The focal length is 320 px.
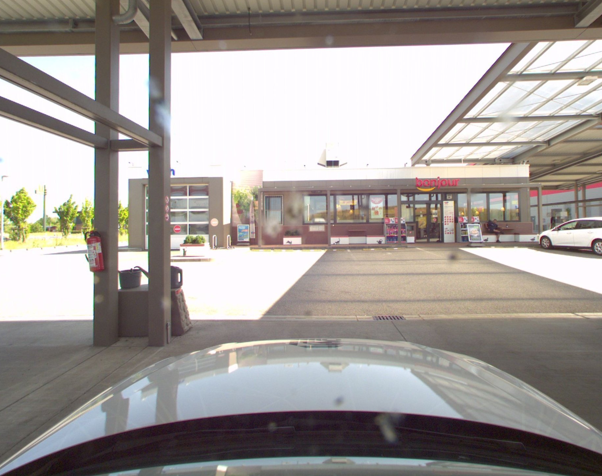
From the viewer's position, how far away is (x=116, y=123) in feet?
10.0

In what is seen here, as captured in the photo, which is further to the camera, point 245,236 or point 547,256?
point 245,236

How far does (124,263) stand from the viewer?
12024 mm

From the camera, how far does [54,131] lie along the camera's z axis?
3271mm

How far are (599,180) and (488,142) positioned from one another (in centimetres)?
2227

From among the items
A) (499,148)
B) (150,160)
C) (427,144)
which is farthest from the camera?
(499,148)

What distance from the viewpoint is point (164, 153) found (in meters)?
4.03

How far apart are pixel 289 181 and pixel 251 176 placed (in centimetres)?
221

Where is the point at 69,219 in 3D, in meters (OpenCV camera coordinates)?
(-28.62, -2.39, 40.21)

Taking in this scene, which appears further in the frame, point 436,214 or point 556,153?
point 556,153

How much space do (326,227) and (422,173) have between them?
6316 mm

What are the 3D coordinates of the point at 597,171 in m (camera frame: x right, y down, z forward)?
(25.29, -5.61, 25.98)

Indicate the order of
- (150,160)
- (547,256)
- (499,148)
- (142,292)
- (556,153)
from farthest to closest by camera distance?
1. (556,153)
2. (499,148)
3. (547,256)
4. (142,292)
5. (150,160)

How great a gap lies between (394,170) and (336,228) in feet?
15.4

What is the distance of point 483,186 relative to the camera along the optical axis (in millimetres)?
16135

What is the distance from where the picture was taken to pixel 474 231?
1602cm

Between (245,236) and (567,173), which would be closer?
(245,236)

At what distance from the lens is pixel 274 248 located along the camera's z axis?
16832 mm

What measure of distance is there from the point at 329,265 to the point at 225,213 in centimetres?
852

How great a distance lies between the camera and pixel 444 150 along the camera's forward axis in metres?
17.9

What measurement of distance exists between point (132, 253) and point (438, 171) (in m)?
16.8

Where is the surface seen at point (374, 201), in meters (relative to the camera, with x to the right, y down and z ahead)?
(4.34, -2.15, 18.40)

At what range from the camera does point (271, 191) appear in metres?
18.5
